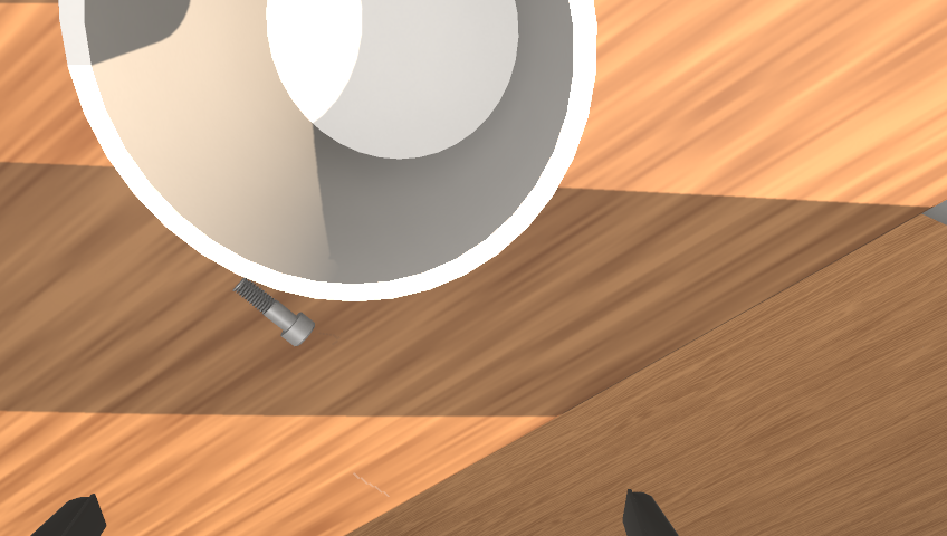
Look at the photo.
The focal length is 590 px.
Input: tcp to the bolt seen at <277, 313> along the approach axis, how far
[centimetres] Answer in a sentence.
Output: The remaining forward travel before the fingers are even with the bolt seen at <277, 313> is 8.4 cm.
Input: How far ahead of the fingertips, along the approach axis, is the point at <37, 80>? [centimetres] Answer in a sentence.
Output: In the pointing direction, the distance still to close between the jaws and the point at <37, 80> is 9.3 cm.
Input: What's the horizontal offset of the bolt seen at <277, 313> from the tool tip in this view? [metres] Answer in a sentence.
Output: The lateral shift required before the jaws line up with the bolt seen at <277, 313> is 0.039 m to the left.
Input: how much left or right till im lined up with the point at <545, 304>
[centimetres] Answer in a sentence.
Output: The lateral shift required before the jaws line up with the point at <545, 304> is 4.2 cm to the right.
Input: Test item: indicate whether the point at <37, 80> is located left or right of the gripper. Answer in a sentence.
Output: From the hand's current position, the point at <37, 80> is to the left.
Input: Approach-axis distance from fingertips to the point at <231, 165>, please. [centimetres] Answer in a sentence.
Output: In the pointing direction, the distance still to close between the jaws and the point at <231, 165> is 3.5 cm.
